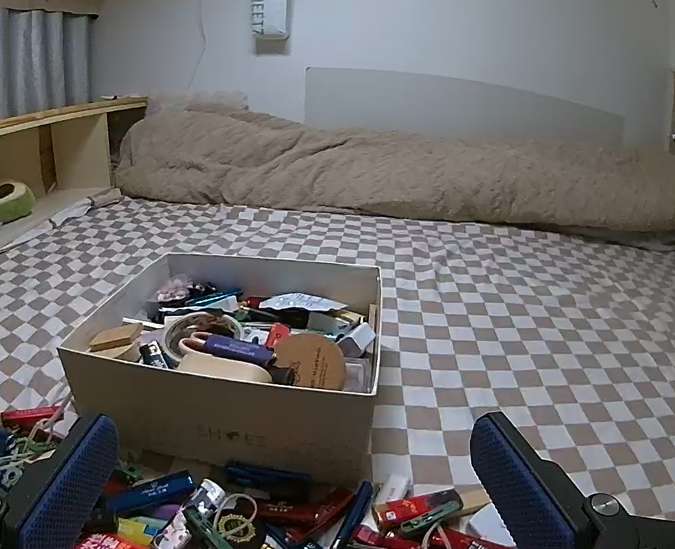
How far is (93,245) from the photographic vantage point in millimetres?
833

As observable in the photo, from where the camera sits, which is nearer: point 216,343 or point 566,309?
point 216,343

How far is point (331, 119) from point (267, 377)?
119.0cm

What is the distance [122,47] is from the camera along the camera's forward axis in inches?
51.27

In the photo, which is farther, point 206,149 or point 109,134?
point 109,134

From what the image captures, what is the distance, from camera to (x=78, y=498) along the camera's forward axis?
75mm

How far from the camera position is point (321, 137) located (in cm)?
121.4

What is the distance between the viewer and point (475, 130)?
1308 millimetres

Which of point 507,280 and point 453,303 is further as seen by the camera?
point 507,280

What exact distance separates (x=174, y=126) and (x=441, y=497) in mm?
1214

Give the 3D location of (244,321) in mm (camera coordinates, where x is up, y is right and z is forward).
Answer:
(-57, -112, 497)

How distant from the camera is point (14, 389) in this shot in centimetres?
39.9

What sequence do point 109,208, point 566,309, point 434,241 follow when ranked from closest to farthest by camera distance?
point 566,309 → point 434,241 → point 109,208

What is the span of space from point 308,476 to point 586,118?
146.9cm

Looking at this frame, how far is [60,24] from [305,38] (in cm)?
90.3

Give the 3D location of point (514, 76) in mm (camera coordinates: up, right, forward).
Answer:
(669, 614, 1218)

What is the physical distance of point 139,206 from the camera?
1.09 m

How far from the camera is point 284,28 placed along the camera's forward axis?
116.9 cm

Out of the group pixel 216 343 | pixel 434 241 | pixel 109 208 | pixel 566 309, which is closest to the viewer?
pixel 216 343

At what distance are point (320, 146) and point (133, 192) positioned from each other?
58.0 centimetres

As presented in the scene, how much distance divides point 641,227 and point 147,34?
177.8cm

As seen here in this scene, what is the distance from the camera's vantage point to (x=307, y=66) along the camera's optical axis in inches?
51.02

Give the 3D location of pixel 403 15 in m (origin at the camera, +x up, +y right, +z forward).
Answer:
(0.858, 0.236, 1.187)
